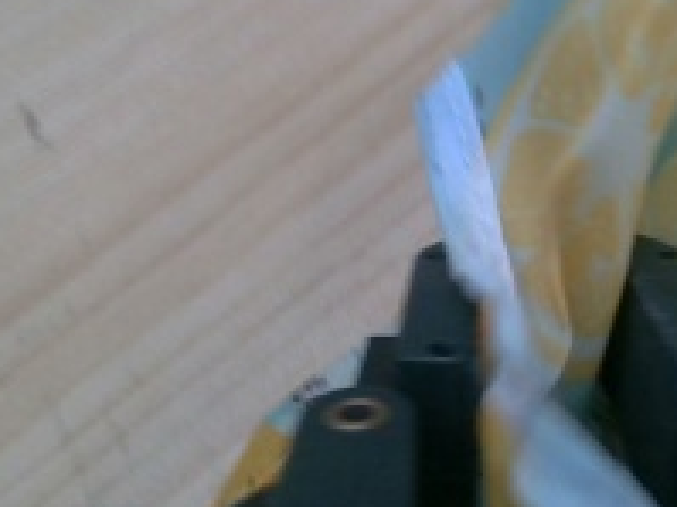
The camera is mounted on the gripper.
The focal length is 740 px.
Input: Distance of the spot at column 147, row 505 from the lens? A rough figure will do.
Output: 14 cm
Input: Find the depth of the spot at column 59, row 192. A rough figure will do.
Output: 17 cm
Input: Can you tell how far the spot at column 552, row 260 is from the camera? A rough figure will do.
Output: 9 cm
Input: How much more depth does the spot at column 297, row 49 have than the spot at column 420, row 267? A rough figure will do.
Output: 7 cm
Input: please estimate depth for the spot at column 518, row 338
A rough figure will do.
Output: 8 cm
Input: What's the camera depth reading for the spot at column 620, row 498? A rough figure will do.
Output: 7 cm
